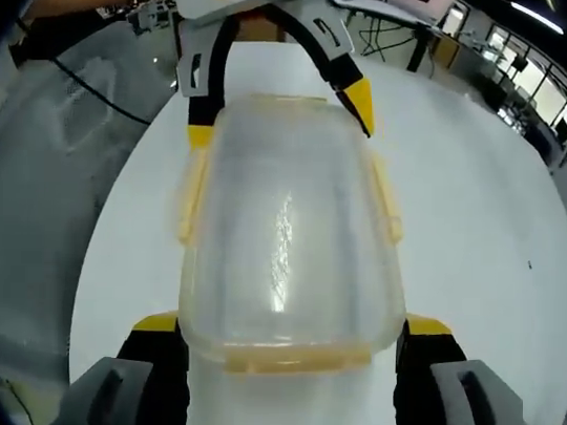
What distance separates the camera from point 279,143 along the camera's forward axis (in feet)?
0.459

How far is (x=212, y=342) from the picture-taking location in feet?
0.260

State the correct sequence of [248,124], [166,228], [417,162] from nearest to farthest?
[248,124] → [166,228] → [417,162]

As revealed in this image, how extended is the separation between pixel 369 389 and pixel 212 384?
0.395 ft

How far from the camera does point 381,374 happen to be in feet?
0.426

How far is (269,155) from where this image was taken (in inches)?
5.27

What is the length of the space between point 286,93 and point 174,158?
18.2cm

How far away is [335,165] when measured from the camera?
12.9cm

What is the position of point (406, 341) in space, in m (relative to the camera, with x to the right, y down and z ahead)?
(0.053, 0.055, 0.073)

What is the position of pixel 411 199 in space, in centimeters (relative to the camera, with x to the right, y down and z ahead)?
(13.8, -1.4, 21.4)

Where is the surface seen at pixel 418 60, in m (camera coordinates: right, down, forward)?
(0.450, -0.519, 0.515)

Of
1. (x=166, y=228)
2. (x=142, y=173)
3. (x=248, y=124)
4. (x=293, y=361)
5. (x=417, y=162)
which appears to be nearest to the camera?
(x=293, y=361)

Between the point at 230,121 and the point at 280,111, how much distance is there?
0.038 meters

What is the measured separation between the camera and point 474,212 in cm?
21.5

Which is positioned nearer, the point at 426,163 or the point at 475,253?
the point at 475,253

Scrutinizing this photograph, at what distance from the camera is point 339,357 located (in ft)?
0.252

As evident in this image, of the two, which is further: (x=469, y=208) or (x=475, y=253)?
(x=469, y=208)

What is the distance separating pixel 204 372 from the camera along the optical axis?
0.414 feet

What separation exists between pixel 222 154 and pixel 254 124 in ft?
0.117

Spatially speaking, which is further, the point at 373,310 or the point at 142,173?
the point at 142,173

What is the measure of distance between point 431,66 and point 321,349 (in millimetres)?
4312

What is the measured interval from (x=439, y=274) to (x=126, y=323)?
290mm

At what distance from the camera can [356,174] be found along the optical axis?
0.125m
